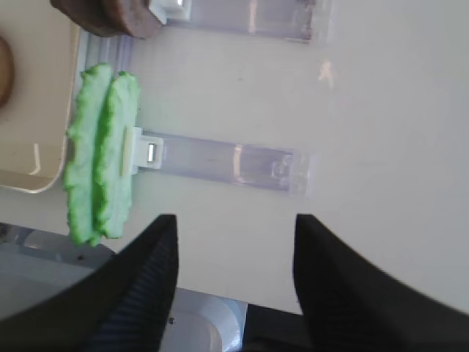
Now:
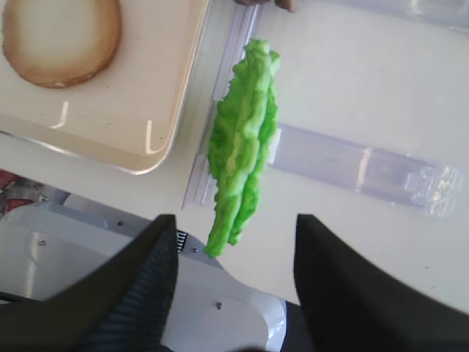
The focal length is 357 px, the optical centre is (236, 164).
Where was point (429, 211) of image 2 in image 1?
[294, 192]
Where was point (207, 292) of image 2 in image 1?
hidden
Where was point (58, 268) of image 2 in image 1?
[15, 305]
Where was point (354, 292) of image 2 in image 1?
on the gripper
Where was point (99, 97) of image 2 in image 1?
[4, 130]
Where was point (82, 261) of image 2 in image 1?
[37, 296]
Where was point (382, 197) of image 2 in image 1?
[255, 186]
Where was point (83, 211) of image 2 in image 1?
[38, 248]
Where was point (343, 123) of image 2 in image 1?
[214, 127]
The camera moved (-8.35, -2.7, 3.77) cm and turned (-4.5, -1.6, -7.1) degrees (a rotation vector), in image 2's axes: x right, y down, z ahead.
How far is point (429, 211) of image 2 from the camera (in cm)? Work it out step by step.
In image 1: (294, 192)
Lens distortion: small
With the camera's turn undone = (294, 192) rotated by (4.5, 1.6, 7.1) degrees = (302, 172)
Shift in x = 302 - 429 = -127 px
Pixels from centre = 302 - 236 = 66 px
Depth = (focal length * move right - pixels from centre * move ahead) / shift = (357 * (-8.35) - 66 * 3.77) / (-127) = (-2980.95 - 248.82) / (-127) = -3229.77 / (-127) = 25.4 cm
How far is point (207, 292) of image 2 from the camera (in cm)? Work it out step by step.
In image 1: hidden, so can't triangulate
Depth by eye ~ 53.3 cm
